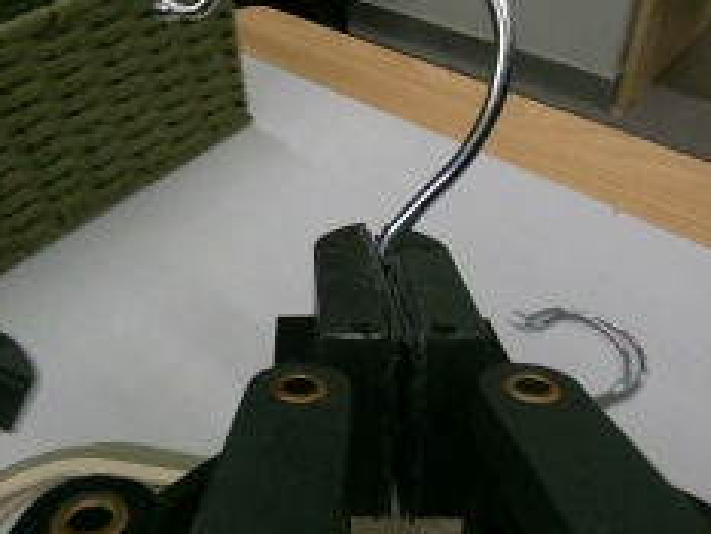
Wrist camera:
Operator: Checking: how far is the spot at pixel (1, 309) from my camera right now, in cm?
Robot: I'd say 33 cm.
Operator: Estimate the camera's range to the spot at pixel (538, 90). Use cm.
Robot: Estimated at 152 cm.
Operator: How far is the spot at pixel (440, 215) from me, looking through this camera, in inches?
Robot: I'd say 14 in.
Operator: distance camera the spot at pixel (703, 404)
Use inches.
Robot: 11 in or so.
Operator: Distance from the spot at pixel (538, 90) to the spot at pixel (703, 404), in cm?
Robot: Looks like 135 cm.
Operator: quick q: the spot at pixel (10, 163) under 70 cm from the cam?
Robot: yes
